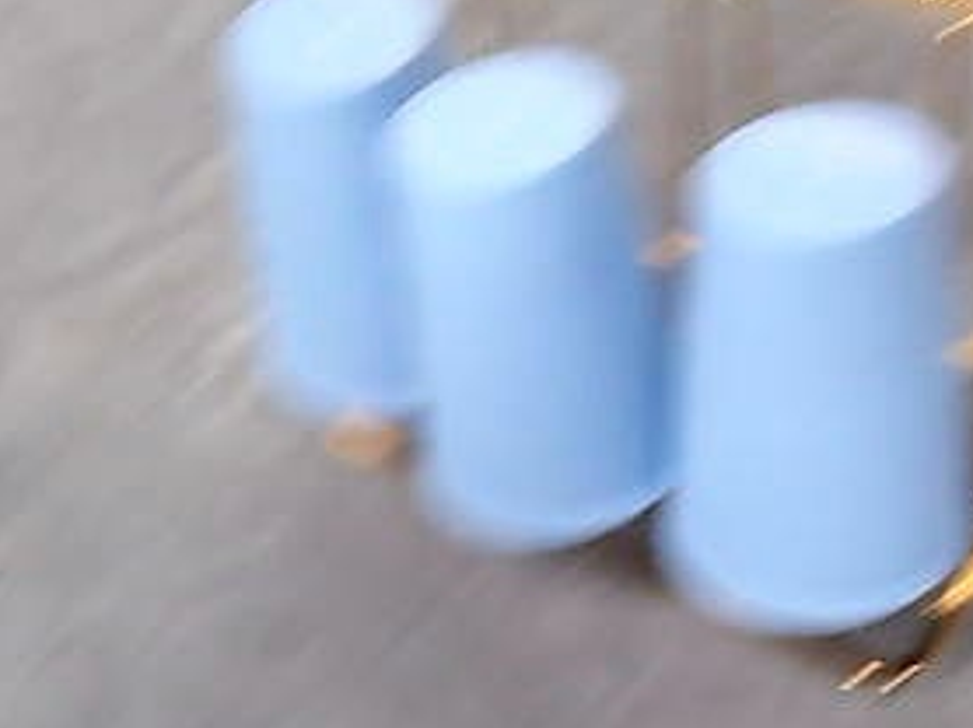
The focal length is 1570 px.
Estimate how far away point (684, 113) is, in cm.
63.6
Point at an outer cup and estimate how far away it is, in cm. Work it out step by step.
Pixel: (827, 505)
Edges: (819, 106), (819, 631)
Apparent size = 631 - 106 = 525 px
Actual size ≈ 12.7 cm
Distance from the camera = focal length · actual size / apparent size = 1570 · 12.7 / 525 = 38.0 cm
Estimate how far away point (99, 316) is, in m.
0.610
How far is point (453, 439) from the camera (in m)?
0.417
